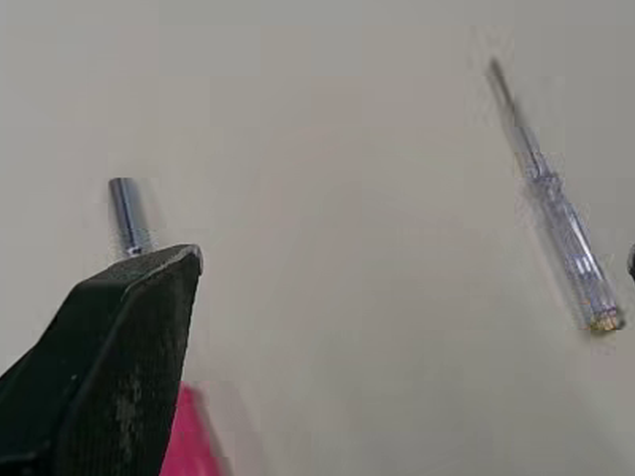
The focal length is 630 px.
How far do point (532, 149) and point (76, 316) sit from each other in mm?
233

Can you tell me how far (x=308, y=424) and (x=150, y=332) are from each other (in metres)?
0.167

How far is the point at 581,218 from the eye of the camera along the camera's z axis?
26.0cm

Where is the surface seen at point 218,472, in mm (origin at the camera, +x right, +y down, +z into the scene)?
(-34, 81, 222)

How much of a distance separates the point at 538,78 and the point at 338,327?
148mm

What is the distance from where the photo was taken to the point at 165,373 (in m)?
0.087

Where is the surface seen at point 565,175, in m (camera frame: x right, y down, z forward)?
(0.109, -0.027, 0.265)

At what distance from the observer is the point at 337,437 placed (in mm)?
235

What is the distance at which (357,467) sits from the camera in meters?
0.231

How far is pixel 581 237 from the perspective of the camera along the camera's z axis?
9.95 inches

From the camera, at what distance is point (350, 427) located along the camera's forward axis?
0.772 feet

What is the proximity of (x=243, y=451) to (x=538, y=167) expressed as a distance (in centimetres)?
16.7

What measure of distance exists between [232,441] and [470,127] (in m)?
0.163

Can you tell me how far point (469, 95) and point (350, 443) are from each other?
15.8 cm

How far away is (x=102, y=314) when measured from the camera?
7.2cm

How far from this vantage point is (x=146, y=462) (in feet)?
0.261

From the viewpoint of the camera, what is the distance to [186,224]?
10.28 inches

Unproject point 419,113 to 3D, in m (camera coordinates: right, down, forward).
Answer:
(0.046, -0.056, 0.275)
